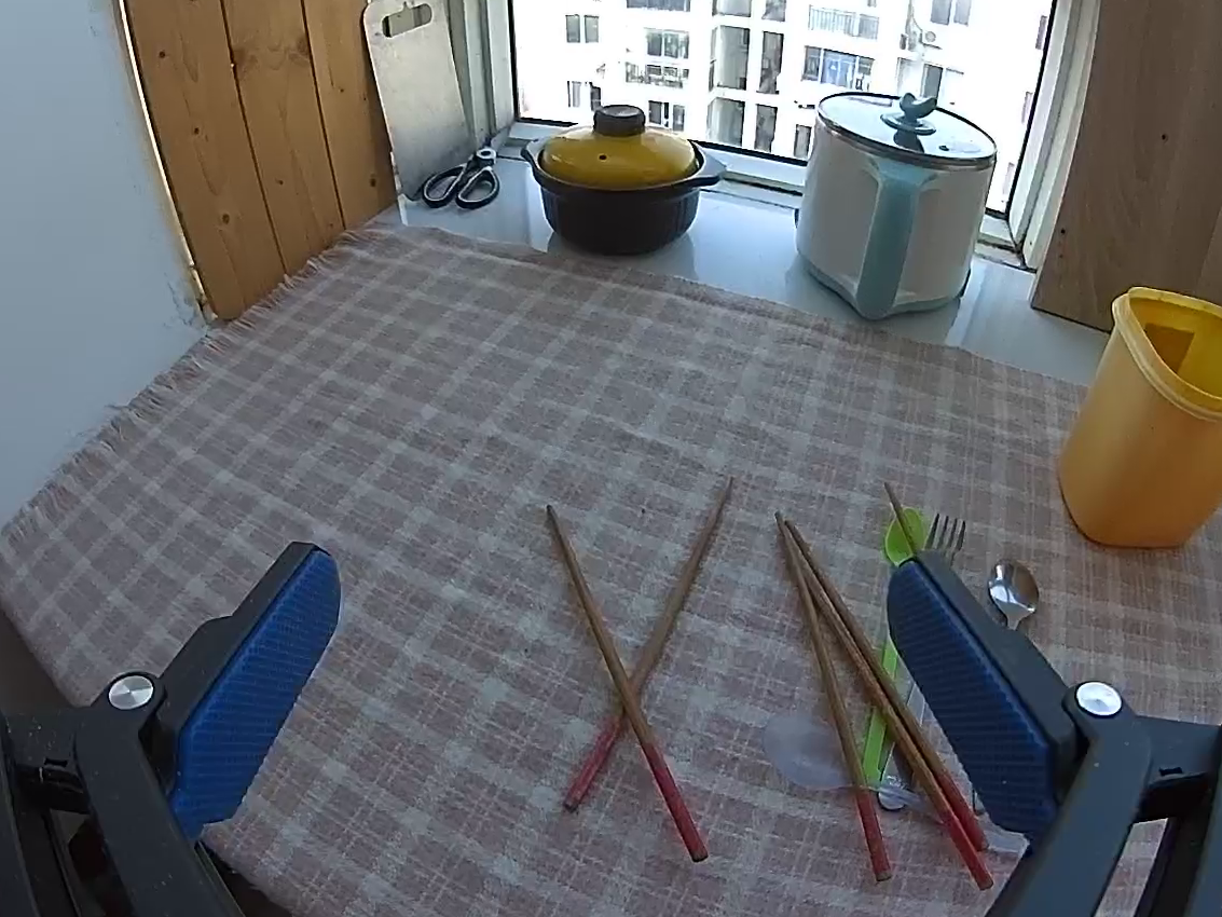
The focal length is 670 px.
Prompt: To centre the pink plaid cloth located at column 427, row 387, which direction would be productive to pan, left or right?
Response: left

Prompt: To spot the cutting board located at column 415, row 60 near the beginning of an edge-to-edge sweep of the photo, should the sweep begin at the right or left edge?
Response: left

